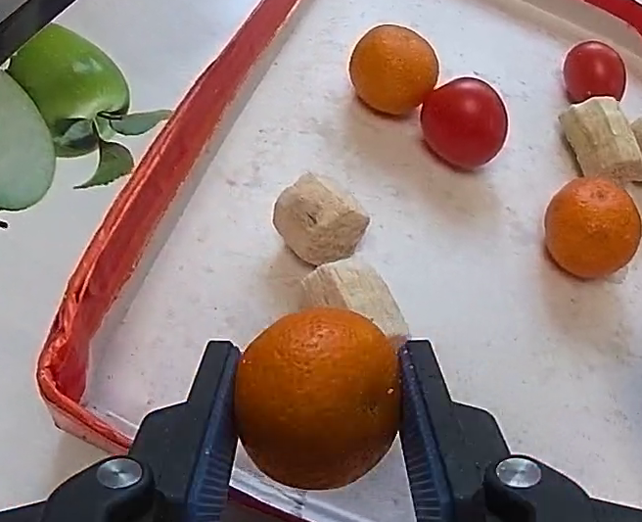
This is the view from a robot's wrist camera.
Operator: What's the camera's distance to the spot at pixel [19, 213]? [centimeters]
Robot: The camera is 17.0 centimeters from the spot at pixel [19, 213].
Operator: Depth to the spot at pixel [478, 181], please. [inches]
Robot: Estimated at 8.8 inches.
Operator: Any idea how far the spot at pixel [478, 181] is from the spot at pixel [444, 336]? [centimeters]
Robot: approx 6.8 centimeters
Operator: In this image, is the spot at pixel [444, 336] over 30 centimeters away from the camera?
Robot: No.
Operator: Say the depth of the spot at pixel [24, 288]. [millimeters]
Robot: Estimated at 160 millimeters.
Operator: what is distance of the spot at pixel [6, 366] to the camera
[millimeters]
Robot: It's 148 millimeters away.
